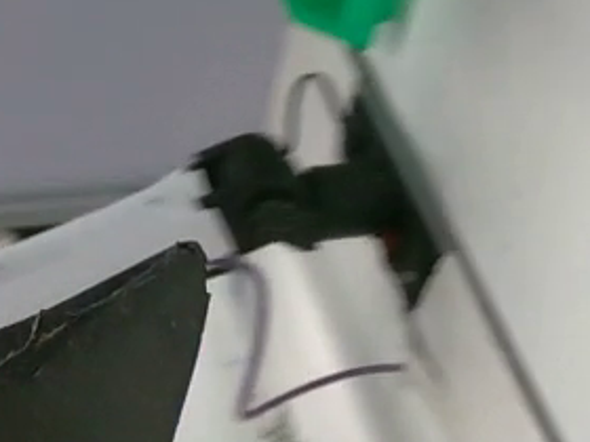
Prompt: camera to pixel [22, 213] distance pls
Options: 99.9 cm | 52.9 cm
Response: 99.9 cm

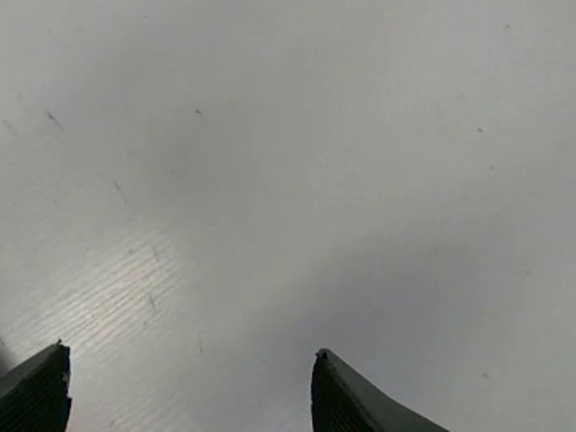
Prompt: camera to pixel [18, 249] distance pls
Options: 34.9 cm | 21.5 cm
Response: 34.9 cm

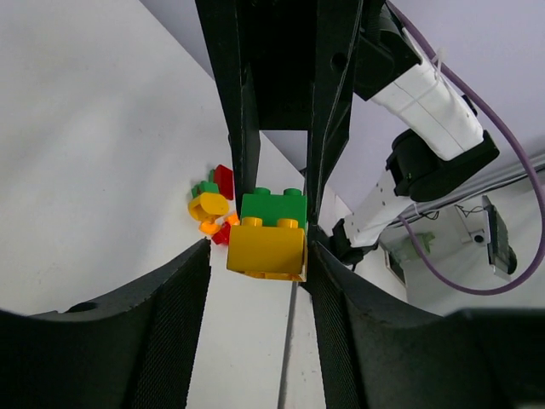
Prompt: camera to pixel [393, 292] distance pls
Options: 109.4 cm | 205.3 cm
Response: 109.4 cm

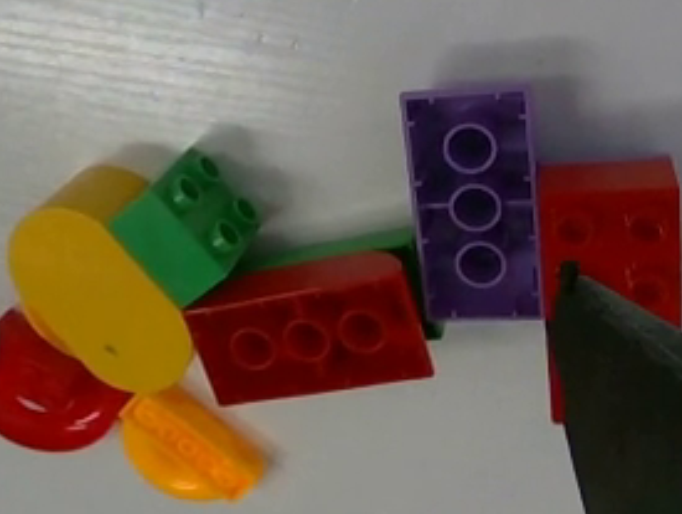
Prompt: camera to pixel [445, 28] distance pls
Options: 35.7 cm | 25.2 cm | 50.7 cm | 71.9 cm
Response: 25.2 cm

